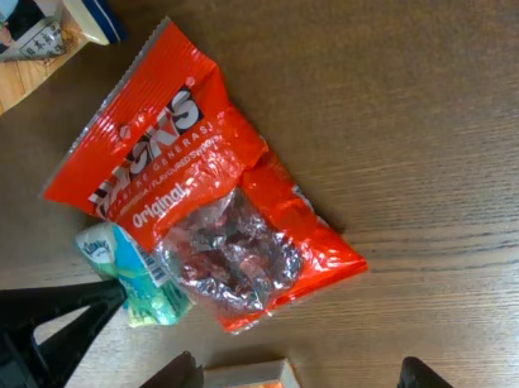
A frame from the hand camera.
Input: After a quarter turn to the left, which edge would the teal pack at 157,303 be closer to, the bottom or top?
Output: Bottom
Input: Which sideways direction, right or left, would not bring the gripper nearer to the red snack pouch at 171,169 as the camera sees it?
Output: Right
